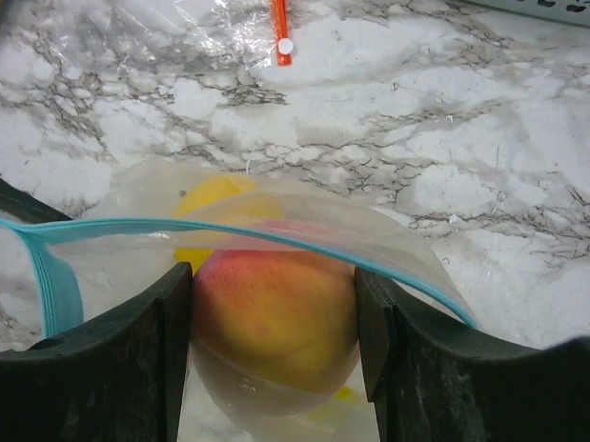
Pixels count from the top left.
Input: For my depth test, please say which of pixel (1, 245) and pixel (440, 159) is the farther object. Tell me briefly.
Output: pixel (1, 245)
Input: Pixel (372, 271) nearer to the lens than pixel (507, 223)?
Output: Yes
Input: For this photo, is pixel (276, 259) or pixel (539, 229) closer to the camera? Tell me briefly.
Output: Pixel (276, 259).
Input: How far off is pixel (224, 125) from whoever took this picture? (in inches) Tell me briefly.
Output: About 14.8 in from the camera.
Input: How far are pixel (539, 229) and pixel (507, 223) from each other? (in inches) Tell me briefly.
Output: They're about 1.0 in apart.
